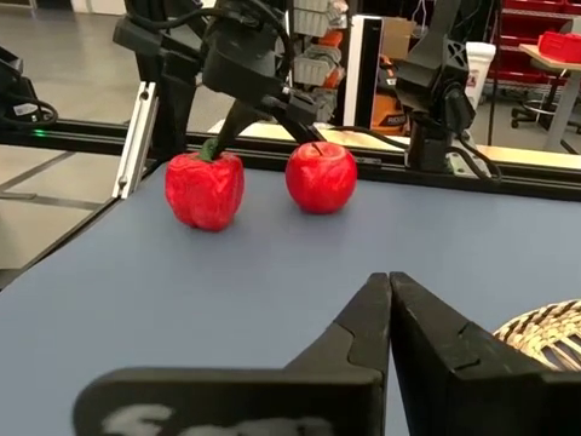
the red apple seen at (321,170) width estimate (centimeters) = 7.6
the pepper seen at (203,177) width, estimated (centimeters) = 8.3
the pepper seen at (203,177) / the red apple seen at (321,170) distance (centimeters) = 11.7
